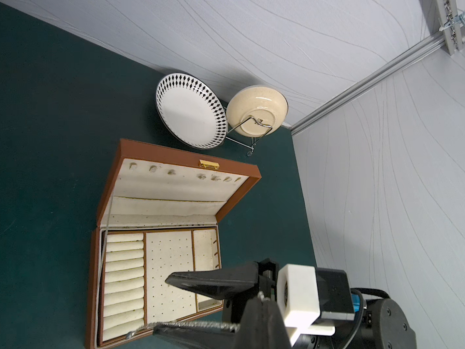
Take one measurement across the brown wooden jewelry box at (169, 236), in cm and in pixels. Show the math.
Physical size ≈ 28.7 cm
Opposite edges: (147, 335), (188, 152)
Size in the image = √((188 - 147)² + (335 - 152)²) = 188 px
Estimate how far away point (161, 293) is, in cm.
38.6
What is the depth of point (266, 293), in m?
0.207
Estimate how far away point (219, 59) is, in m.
0.605
